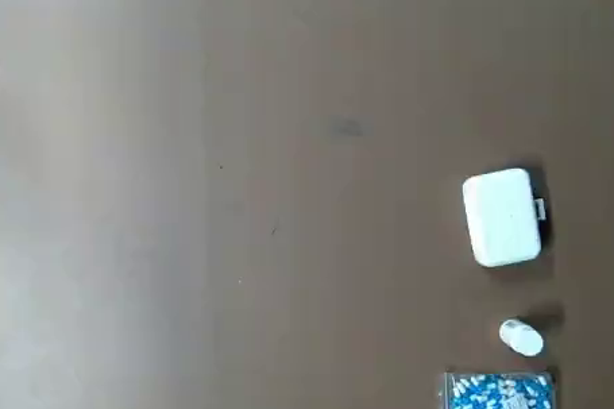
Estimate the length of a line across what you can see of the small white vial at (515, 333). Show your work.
Actual span ≈ 5.6 cm
Edge pixels: (501, 324), (540, 350)
Span in the image = √((540 − 501)² + (350 − 324)²) = 47 px
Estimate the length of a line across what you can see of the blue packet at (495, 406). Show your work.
Actual span ≈ 13.9 cm
Edge pixels: (441, 406), (555, 406)
Span in the image = 555 − 441 = 114 px
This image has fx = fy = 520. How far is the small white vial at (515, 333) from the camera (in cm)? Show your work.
Depth = focal length × actual span ÷ span in the image = 520 × 5.6 ÷ 47 = 62.0 cm
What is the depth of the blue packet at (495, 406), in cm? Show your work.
Depth = focal length × actual span ÷ span in the image = 520 × 13.9 ÷ 114 = 63.4 cm
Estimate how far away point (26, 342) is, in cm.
65.5
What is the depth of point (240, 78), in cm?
63.1
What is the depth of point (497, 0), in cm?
62.3
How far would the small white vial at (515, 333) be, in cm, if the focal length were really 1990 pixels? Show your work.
Depth = focal length × actual span ÷ span in the image = 1990 × 5.6 ÷ 47 = 237.1 cm
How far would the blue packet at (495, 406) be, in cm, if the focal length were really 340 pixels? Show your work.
Depth = focal length × actual span ÷ span in the image = 340 × 13.9 ÷ 114 = 41.5 cm
